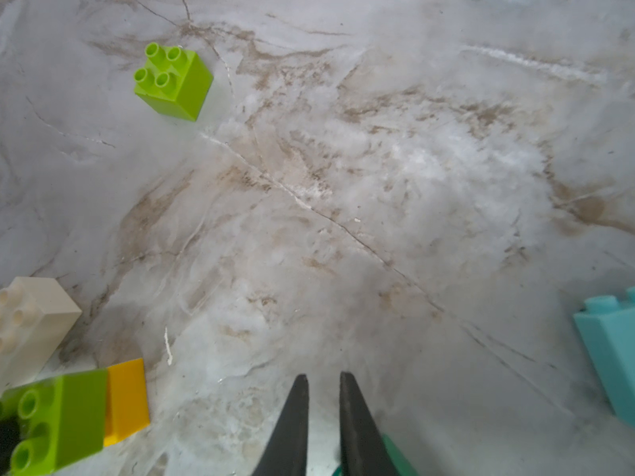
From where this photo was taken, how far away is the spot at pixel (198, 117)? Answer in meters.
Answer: Roughly 0.172 m from the viewpoint.
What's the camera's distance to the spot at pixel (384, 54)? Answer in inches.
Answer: Somewhere near 6.1 in.
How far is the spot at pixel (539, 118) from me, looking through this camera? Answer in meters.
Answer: 0.129 m, roughly.
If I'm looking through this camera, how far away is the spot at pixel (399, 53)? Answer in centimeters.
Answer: The spot at pixel (399, 53) sits about 15.2 cm away.
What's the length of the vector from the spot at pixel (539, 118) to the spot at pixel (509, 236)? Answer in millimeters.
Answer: Looks like 59 mm.
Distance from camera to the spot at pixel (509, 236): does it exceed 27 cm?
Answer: No.
